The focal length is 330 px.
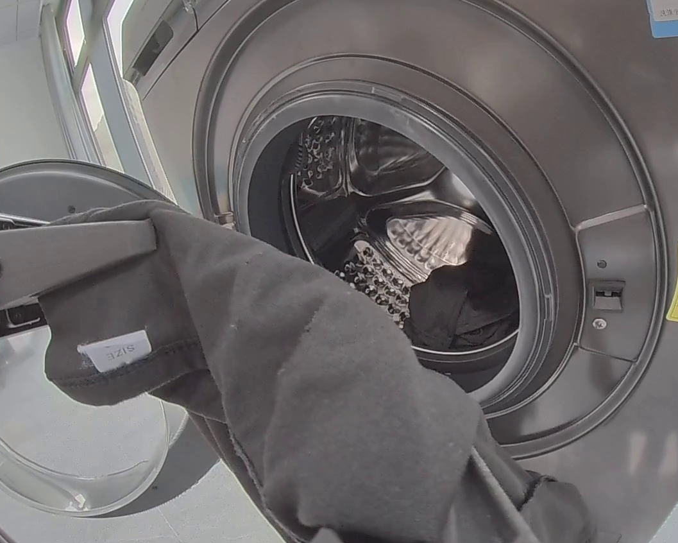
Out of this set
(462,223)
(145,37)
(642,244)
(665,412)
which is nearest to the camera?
(642,244)

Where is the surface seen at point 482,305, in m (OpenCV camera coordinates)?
(0.173, 0.044, 0.382)

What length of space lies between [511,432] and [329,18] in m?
0.364

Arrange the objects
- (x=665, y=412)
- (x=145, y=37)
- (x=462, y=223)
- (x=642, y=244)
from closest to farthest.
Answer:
(x=642, y=244) → (x=665, y=412) → (x=145, y=37) → (x=462, y=223)

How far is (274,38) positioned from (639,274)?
0.283m

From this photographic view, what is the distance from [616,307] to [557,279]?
0.040m

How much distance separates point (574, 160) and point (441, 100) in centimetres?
8.0

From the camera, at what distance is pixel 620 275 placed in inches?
5.61

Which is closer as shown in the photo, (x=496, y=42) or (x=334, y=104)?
(x=496, y=42)

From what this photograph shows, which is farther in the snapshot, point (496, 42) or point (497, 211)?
point (497, 211)

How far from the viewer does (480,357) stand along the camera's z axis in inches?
12.96

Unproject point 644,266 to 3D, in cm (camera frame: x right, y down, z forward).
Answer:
(15.8, 0.0, 12.9)

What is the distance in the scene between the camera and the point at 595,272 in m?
0.153

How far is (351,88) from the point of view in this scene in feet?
0.638

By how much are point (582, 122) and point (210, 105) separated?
0.311 metres

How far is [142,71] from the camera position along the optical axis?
0.349 meters

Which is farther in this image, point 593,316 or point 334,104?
point 334,104

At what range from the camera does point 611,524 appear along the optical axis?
0.807ft

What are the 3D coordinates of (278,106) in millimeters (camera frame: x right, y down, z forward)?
(-50, -125, 241)

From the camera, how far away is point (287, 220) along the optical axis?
0.412 meters

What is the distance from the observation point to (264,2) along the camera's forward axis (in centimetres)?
19.4

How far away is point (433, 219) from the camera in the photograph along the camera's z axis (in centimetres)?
53.9

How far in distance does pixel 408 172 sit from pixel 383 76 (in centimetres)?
36.2
